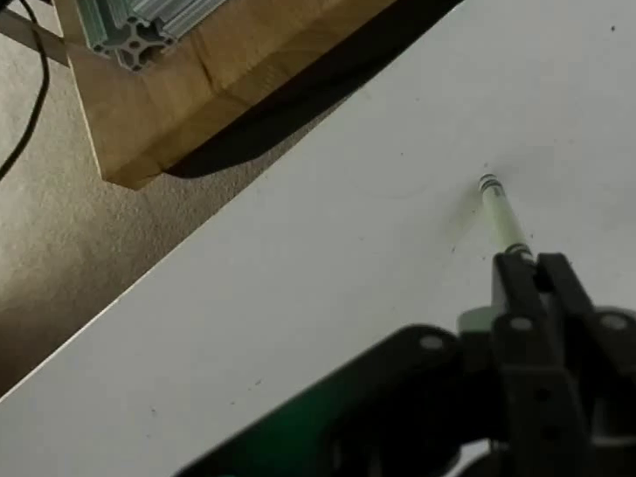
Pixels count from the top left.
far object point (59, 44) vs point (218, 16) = point (59, 44)
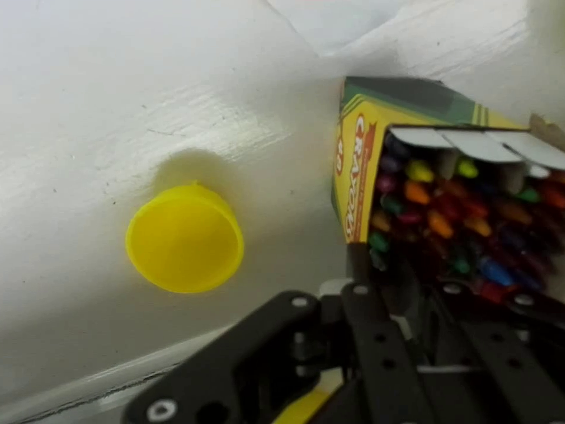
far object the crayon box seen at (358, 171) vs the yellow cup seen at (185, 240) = yellow cup
